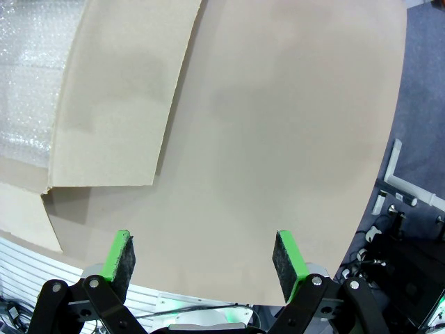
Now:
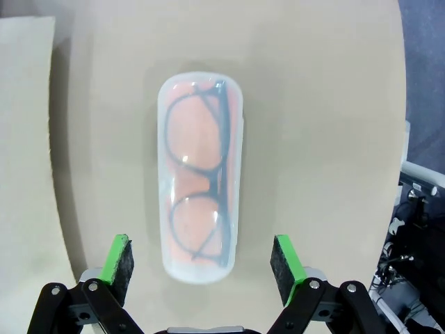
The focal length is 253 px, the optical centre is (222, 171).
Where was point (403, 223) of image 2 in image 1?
[380, 232]
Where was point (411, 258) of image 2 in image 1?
[384, 264]
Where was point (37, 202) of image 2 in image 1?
[176, 35]
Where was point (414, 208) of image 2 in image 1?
[392, 222]
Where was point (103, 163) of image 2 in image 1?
[225, 34]
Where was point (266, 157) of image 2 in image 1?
[323, 64]
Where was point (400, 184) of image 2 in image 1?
[383, 194]
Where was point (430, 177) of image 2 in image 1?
[412, 190]
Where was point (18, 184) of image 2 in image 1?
[170, 16]
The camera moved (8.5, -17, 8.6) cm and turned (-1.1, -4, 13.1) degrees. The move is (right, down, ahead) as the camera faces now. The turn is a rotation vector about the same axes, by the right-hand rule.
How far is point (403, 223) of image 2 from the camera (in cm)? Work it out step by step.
Match in image 1: (380, 232)
Lens distortion: too large to triangulate
Estimated depth ≈ 107.5 cm
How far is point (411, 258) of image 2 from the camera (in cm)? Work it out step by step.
Match in image 1: (384, 264)
Lens distortion: too large to triangulate
Estimated depth ≈ 94.5 cm
